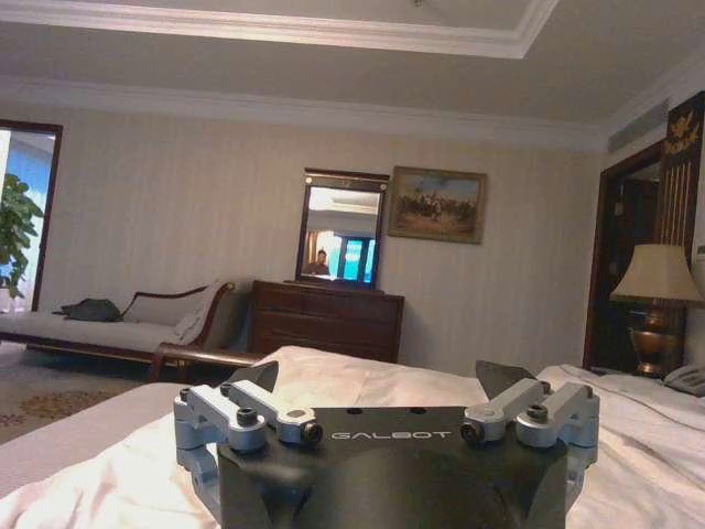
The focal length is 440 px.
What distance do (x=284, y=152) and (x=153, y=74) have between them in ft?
4.01

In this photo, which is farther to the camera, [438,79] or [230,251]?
[230,251]

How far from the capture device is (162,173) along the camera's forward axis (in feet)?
12.72

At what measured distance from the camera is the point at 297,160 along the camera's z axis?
380.8 cm

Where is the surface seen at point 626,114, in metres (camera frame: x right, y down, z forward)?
(2.063, -1.172, 3.259)

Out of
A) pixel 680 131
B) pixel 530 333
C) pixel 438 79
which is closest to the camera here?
pixel 680 131

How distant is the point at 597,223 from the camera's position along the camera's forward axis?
3.55 meters

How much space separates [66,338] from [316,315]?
6.021 feet

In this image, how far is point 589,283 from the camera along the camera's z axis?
140.00 inches

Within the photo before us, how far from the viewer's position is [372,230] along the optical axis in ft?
12.18

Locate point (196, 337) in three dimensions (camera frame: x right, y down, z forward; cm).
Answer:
(-109.8, 48.1, 305.2)

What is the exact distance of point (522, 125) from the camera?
3701 mm

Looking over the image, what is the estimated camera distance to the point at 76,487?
0.58 metres

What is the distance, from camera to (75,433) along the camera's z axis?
1155 mm

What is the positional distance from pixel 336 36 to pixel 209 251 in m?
2.04

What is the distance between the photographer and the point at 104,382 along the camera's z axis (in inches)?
122.19

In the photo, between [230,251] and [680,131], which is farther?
[230,251]

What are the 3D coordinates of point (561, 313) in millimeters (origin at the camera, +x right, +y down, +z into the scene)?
(1732, 368, 3605)

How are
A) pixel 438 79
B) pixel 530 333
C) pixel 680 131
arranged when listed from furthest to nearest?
pixel 530 333, pixel 438 79, pixel 680 131

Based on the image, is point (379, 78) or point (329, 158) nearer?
point (379, 78)

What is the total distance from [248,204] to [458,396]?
296.0 centimetres

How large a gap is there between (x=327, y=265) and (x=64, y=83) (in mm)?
2943

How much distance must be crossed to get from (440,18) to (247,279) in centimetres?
217.5
